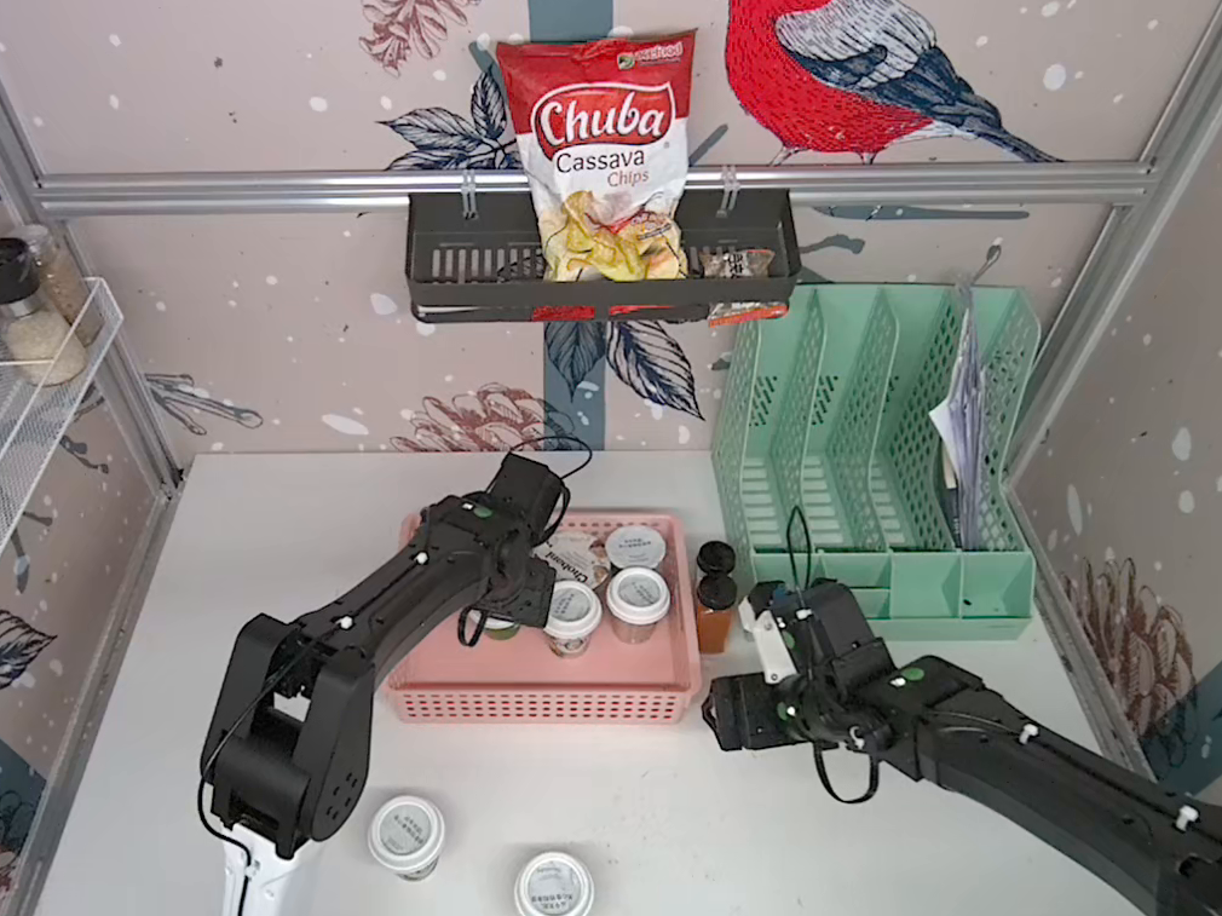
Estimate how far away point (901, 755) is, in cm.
61.8
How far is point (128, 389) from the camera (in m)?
1.140
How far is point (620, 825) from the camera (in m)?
0.907
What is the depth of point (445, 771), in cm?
94.3
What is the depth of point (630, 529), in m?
1.077
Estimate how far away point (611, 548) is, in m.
1.052
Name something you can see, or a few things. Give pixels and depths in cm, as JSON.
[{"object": "green foil-lid yogurt cup", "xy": [630, 547], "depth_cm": 106.3}, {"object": "green plastic file organizer", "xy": [857, 435], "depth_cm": 114.1}]
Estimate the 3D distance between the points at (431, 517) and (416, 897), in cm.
39.5
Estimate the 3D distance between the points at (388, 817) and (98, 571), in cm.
57.3
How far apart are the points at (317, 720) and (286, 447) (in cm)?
78.6
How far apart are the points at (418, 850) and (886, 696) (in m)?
0.444
